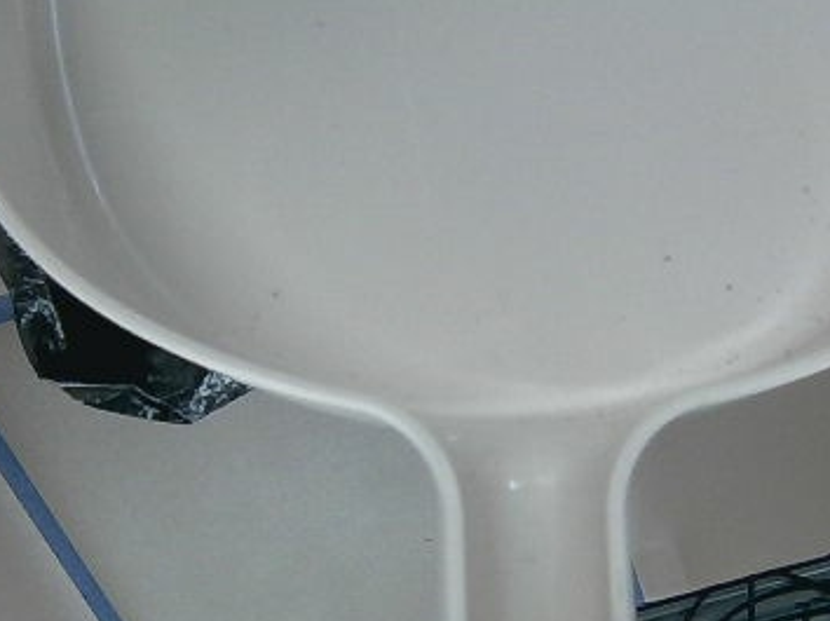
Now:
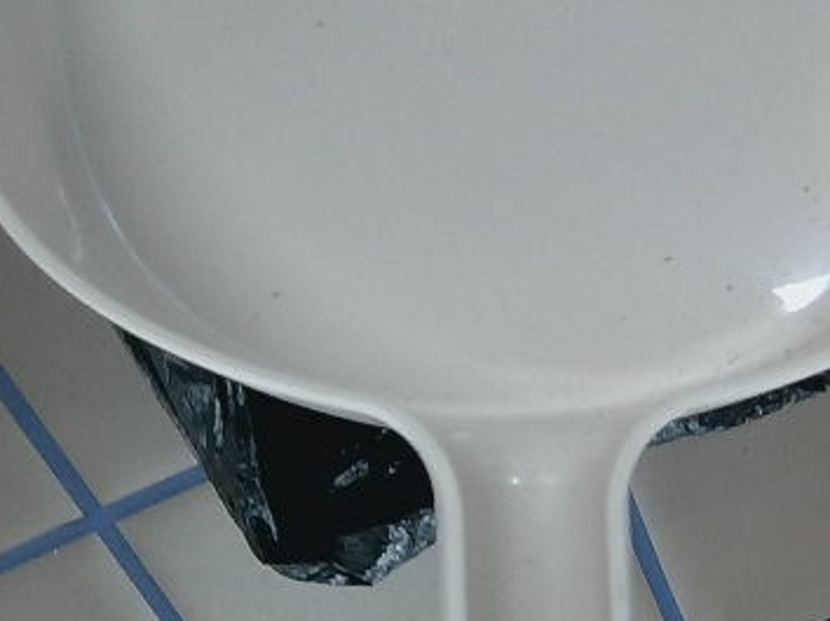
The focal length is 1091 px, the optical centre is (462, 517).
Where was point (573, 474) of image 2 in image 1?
moved
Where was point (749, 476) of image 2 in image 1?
hidden
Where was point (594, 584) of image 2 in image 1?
moved
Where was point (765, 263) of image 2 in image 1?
moved
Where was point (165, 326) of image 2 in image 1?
moved
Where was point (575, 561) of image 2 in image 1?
moved
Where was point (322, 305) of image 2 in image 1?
moved
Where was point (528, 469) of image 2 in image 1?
moved
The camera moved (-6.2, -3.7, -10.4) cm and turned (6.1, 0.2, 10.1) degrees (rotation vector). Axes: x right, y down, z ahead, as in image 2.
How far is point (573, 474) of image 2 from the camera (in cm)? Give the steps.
Match in image 1: it moved, so can't triangulate
Depth ≈ 17.7 cm
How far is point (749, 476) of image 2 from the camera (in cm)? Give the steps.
Match in image 1: hidden, so can't triangulate
Depth ≈ 55.9 cm
